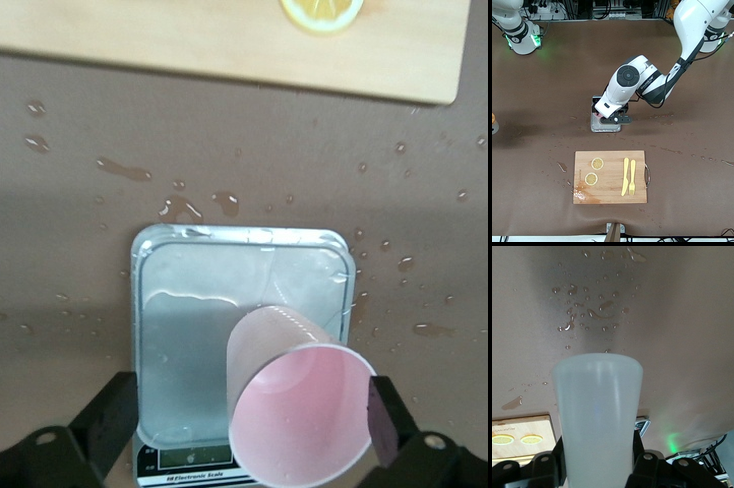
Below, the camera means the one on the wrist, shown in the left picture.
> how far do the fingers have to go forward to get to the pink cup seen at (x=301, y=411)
64 millimeters.
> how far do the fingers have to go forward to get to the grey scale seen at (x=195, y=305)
84 millimeters.
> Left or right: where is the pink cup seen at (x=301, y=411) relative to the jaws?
Right.
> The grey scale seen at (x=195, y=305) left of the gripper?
Yes.
